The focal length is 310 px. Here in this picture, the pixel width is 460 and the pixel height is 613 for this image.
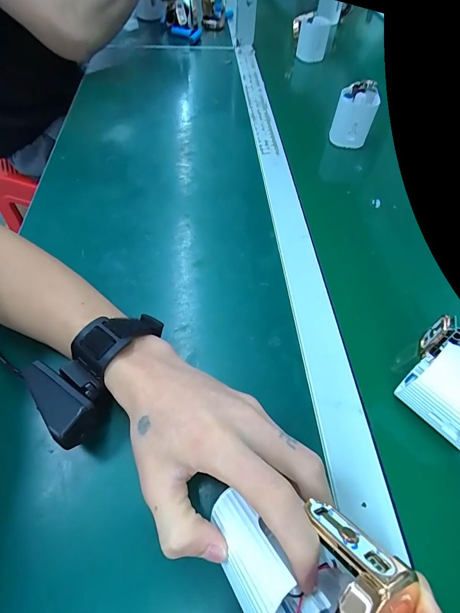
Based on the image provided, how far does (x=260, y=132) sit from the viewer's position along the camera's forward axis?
1.627 feet

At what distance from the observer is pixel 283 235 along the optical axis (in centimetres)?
35.8

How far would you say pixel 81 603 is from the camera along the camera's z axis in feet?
0.663

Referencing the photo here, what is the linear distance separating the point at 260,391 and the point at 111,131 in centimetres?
45.9

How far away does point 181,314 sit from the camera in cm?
30.4

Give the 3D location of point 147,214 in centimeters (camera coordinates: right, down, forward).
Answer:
(-10.2, -11.4, 38.5)

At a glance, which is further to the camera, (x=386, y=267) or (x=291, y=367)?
(x=386, y=267)

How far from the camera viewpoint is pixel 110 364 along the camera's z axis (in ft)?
0.725

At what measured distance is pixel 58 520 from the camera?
0.718 feet

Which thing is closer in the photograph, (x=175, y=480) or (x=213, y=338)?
(x=175, y=480)

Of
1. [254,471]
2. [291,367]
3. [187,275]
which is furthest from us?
[187,275]

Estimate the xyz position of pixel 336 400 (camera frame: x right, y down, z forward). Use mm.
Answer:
(91, 80, 266)

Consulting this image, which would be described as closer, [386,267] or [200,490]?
[200,490]

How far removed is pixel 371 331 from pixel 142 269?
0.246 meters

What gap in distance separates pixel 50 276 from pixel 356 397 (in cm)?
27.9

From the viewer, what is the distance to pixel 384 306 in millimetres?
328

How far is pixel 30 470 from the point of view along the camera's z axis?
0.228m

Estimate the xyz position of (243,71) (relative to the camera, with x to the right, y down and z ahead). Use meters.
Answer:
(0.028, -0.468, 0.619)

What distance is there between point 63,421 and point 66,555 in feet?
0.307

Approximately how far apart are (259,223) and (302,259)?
2.72 inches

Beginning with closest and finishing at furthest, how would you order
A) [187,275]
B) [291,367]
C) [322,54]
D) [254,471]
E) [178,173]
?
[254,471] < [291,367] < [187,275] < [178,173] < [322,54]

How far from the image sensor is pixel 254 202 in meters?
0.392

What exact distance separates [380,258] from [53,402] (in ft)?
1.172
